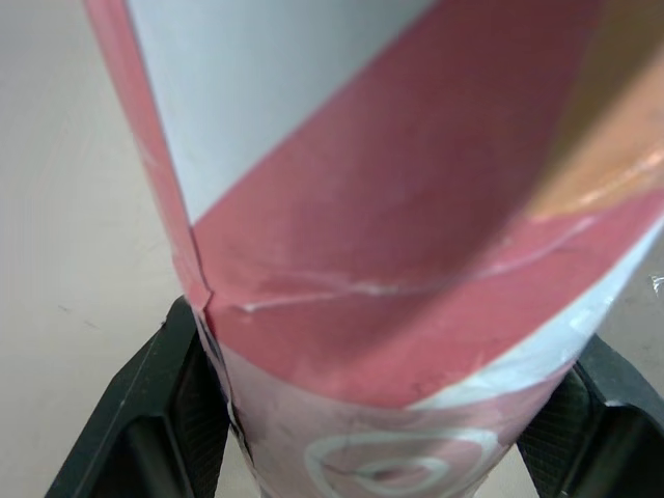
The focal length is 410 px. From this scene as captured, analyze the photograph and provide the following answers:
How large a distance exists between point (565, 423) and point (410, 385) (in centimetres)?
3.0

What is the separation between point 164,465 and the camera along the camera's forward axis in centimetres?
6.4

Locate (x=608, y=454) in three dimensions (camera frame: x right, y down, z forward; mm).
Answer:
(42, 31, 60)

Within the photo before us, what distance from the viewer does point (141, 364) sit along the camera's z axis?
67 mm

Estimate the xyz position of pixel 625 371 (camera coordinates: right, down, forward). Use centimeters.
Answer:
(4.5, 1.9, 6.2)

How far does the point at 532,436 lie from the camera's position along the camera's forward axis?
7.3cm

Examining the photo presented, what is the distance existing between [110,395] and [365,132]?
0.055m

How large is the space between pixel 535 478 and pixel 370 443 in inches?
1.41

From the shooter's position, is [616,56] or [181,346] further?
[181,346]

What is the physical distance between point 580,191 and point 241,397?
0.055 m

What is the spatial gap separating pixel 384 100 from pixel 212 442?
6.5 cm

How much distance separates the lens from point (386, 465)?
61 mm

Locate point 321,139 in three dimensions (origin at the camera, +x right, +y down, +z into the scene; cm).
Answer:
(-0.1, -1.3, 4.6)

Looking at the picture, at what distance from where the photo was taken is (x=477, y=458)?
0.064 meters

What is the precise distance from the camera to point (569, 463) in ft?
0.210

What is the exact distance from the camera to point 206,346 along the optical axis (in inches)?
2.58

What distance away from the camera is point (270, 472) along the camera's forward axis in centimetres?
7.1

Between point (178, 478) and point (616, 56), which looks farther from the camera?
point (178, 478)

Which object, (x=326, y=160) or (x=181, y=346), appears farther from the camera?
(x=181, y=346)

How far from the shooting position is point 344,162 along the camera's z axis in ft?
0.154

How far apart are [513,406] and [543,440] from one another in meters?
0.015
